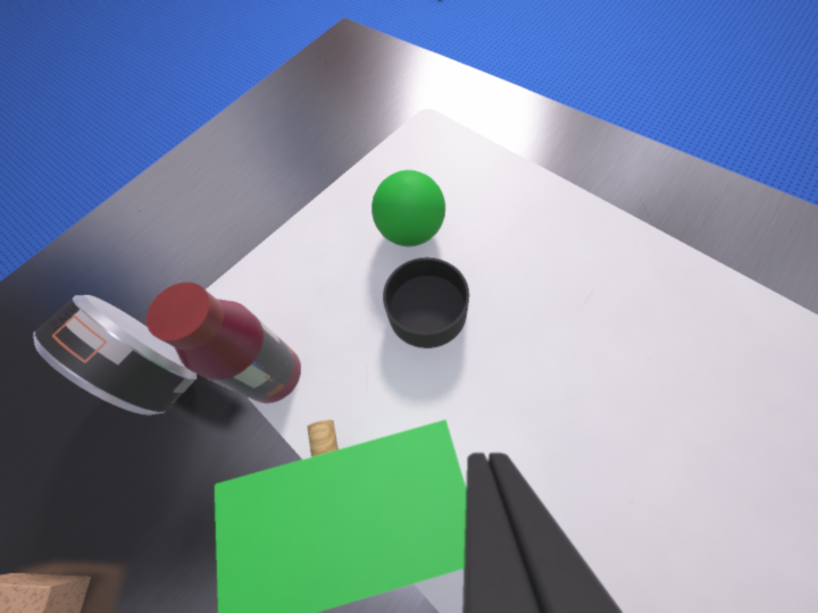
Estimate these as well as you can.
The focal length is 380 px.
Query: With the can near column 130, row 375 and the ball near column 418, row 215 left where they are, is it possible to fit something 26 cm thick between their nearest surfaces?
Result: no
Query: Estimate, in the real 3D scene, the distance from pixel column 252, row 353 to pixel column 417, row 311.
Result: 12 cm
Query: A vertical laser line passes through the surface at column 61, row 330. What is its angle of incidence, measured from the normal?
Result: 3°
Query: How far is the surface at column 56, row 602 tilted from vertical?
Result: 0°
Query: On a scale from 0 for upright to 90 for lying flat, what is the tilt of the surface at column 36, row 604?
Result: 89°
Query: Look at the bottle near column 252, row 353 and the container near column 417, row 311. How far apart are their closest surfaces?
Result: 7 cm
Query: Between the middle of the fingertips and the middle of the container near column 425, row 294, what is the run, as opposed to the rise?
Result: 11 cm
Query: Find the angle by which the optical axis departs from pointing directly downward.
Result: 26°
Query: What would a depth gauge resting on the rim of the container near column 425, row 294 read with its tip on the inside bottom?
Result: 2 cm
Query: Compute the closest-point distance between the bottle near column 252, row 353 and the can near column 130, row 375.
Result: 2 cm
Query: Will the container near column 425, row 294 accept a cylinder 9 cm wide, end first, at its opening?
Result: no
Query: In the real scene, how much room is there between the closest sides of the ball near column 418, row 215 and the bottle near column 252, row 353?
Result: 11 cm
